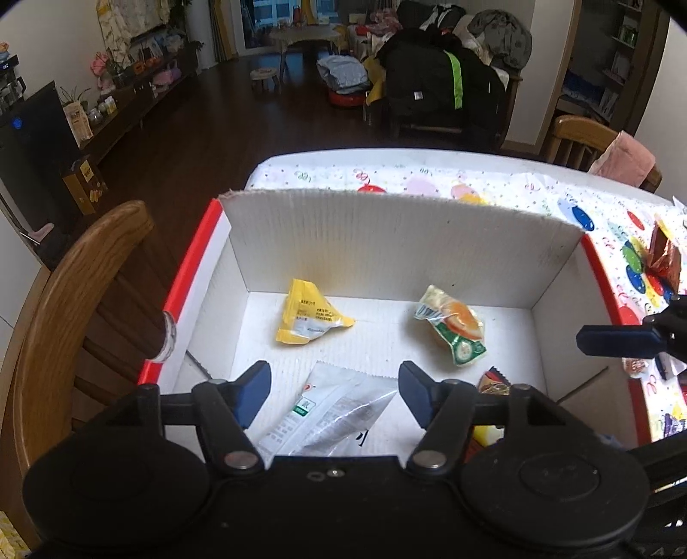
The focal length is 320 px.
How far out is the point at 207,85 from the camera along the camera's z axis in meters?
2.716

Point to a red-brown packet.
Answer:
(666, 258)

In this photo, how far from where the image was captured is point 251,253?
0.797 feet

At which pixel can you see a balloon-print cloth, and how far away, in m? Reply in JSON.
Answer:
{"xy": [472, 185], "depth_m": 0.381}

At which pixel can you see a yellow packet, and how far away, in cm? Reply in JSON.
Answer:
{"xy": [311, 318], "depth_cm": 23.3}

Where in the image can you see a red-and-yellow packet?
(494,385)

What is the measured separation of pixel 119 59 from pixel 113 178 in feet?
4.207

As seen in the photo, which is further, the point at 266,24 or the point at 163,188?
the point at 266,24

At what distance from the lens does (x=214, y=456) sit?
0.192ft

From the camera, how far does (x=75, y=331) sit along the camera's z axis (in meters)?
0.277

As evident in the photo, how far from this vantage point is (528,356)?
9.59 inches

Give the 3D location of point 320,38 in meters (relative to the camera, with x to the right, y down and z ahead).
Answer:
(-0.157, -2.434, 2.345)

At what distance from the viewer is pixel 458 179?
1.271 ft

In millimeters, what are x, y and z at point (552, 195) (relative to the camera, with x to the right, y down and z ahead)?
(315, -143, 377)

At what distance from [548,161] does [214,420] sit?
0.941m

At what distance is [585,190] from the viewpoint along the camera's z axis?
1.321ft

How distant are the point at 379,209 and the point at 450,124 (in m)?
1.807

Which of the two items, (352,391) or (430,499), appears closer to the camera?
(430,499)

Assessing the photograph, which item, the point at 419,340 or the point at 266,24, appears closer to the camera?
the point at 419,340

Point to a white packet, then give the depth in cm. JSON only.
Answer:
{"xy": [326, 411], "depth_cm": 18.5}

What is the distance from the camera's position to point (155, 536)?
0.114ft

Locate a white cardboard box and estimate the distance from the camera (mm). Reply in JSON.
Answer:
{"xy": [387, 241], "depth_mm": 226}

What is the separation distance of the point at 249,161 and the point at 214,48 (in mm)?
3074
